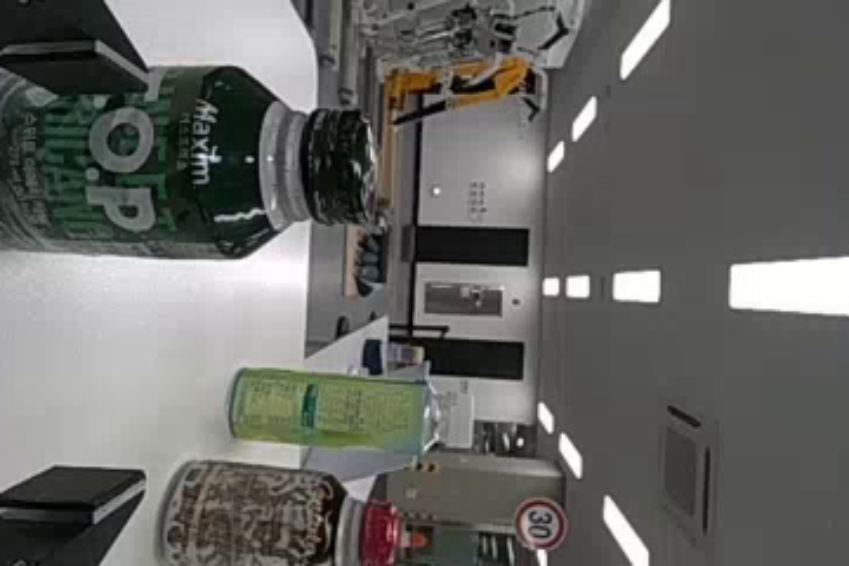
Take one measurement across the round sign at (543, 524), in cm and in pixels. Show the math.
Physical span ~ 45.8 cm
Endpoints: (515, 524), (567, 524)
Span in the image = 567 - 515 = 52 px
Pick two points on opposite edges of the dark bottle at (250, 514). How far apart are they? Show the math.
Physical span ~ 13.6 cm
Endpoints: (163, 514), (397, 514)
Span in the image = 397 - 163 = 234 px
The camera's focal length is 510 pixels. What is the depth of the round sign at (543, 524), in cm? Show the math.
Depth = focal length * physical span / span in the image = 510 * 45.8 / 52 = 449.2 cm
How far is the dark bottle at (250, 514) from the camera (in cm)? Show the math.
Depth = focal length * physical span / span in the image = 510 * 13.6 / 234 = 29.6 cm
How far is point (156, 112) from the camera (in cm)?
14.7
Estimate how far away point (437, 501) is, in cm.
806.0
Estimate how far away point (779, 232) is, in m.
2.884
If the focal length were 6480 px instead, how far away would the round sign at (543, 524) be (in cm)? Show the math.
Depth = focal length * physical span / span in the image = 6480 * 45.8 / 52 = 5707.4 cm
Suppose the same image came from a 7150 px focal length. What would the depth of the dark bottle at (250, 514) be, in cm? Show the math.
Depth = focal length * physical span / span in the image = 7150 * 13.6 / 234 = 415.6 cm
